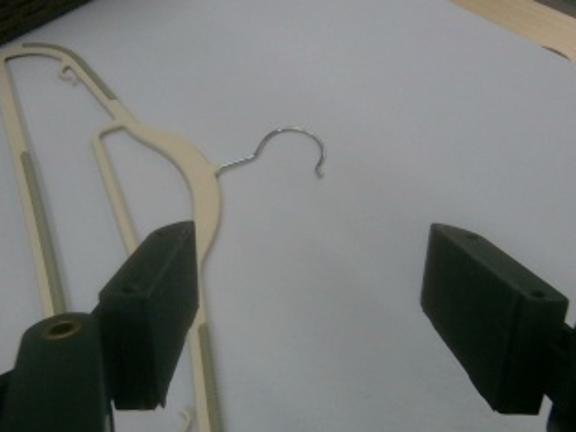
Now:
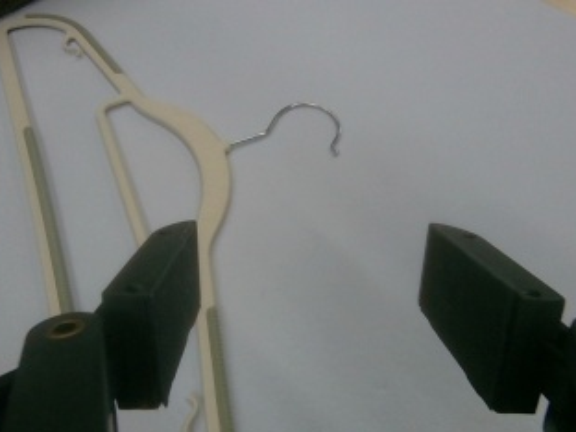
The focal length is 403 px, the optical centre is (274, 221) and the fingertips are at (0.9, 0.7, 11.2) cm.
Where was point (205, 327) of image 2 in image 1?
[197, 343]
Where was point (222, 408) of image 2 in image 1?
[214, 422]
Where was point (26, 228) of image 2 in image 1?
[23, 248]
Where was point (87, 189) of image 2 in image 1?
[82, 210]
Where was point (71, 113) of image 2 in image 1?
[66, 138]
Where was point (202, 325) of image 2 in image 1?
[194, 341]
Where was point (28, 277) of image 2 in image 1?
[24, 295]
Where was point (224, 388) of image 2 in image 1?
[216, 402]
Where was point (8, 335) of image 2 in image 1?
[3, 350]
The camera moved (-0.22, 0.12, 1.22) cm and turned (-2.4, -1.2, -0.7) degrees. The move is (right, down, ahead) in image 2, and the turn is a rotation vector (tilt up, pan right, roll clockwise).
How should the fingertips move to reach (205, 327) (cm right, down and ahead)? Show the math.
Same point in image 1: (197, 343)
Lens distortion: small
With the camera's turn undone = (197, 343) rotated by (2.4, 1.2, 0.7) degrees = (205, 323)
Shift in y = 323 - 327 = -4 px, too small to triangulate
Depth by eye ≈ 21.1 cm
Right of the camera = (x - centre x) × depth / focal length = (205 - 274) × 21.1 / 403 = -3.6 cm
Down from the camera = (y - centre y) × depth / focal length = (327 - 221) × 21.1 / 403 = 5.5 cm
Offset = (right, down, depth) - fingertips = (-3.6, 5.5, 21.1) - (0.9, 0.7, 11.2) = (-4.5, 4.8, 9.9) cm
Between the fingers? no
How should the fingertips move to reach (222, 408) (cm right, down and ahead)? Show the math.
Same point in image 1: (214, 422)
Lens distortion: small
With the camera's turn undone = (214, 422) rotated by (2.4, 1.2, 0.7) degrees = (221, 400)
Shift in y = 400 - 408 = -8 px, too small to triangulate
Depth by eye ≈ 19.2 cm
Right of the camera = (x - centre x) × depth / focal length = (222 - 274) × 19.2 / 403 = -2.5 cm
Down from the camera = (y - centre y) × depth / focal length = (408 - 221) × 19.2 / 403 = 8.9 cm
Offset = (right, down, depth) - fingertips = (-2.5, 8.9, 19.2) - (0.9, 0.7, 11.2) = (-3.4, 8.2, 8.0) cm
Between the fingers? no
